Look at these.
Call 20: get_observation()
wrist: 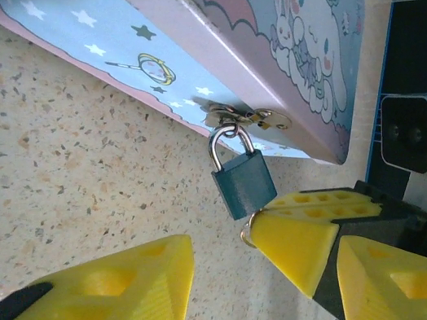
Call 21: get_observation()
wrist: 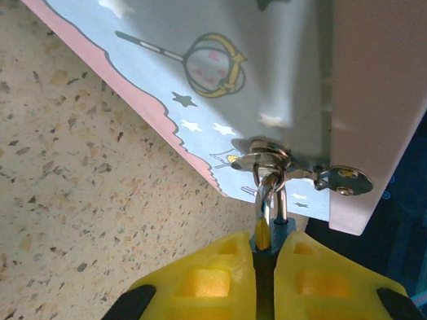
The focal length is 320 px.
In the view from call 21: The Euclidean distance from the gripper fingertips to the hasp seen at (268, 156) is 2.8 centimeters.
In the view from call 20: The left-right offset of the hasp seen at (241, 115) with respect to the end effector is 1.0 centimeters to the left.
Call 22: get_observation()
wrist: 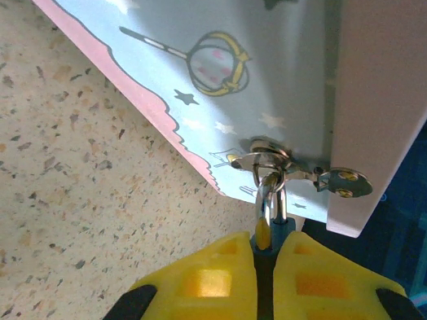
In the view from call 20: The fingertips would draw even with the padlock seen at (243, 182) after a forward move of 4.5 centimeters.
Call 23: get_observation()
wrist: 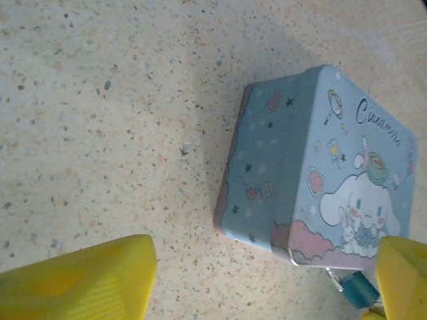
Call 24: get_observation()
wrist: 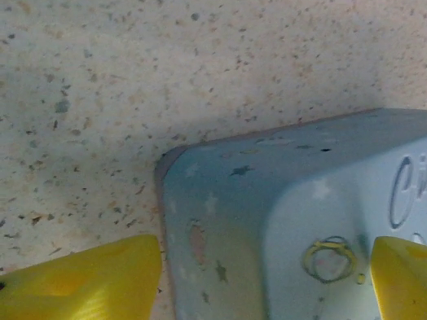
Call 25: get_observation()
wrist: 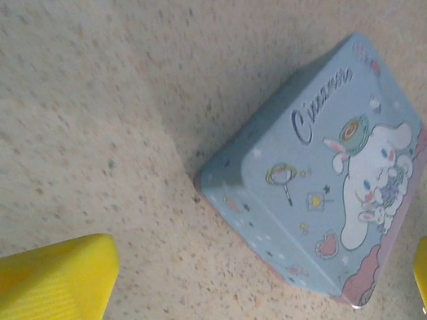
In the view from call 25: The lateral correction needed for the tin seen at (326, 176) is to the right.
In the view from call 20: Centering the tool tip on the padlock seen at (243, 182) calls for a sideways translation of 0.9 centimeters to the left.
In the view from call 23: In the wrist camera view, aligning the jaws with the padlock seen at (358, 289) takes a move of 7.4 centimeters to the right and 14.7 centimeters down.
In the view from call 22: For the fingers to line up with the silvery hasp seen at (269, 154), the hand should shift 0.1 centimeters to the right.
